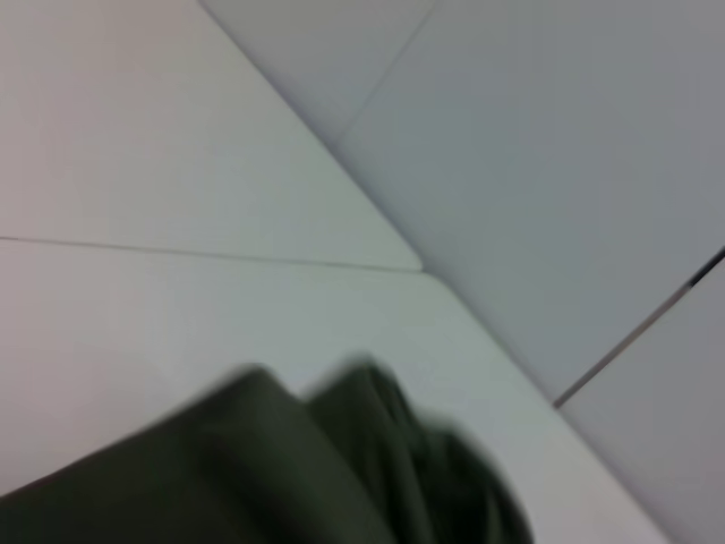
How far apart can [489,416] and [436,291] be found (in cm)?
16.9

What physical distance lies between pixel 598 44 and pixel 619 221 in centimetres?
16.5

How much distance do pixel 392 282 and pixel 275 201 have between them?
0.425 feet

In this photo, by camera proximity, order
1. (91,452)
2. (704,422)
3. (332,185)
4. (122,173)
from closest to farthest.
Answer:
1. (91,452)
2. (122,173)
3. (704,422)
4. (332,185)

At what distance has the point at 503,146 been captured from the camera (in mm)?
694

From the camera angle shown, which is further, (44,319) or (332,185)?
(332,185)

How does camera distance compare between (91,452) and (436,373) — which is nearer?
(91,452)

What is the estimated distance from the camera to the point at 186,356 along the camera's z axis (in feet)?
1.209

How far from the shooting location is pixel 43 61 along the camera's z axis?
51.9 cm

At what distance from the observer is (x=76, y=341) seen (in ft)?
1.067

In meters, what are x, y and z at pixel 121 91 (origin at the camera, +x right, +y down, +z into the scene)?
(-0.190, -0.151, 0.566)

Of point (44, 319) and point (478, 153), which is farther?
point (478, 153)

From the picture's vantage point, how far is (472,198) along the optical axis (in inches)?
28.07

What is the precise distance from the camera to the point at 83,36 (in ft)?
1.975

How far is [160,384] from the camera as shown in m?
0.339

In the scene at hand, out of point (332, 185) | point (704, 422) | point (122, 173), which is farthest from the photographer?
point (332, 185)

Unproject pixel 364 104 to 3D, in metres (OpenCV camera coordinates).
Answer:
(0.010, -0.196, 0.787)

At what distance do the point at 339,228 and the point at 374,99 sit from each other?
0.205 m

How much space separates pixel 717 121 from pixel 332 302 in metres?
0.361

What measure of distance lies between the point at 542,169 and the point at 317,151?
0.830 ft

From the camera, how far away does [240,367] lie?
392mm

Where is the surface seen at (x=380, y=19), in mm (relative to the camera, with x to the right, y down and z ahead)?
(28, -287, 775)

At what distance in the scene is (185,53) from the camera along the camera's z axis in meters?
0.739
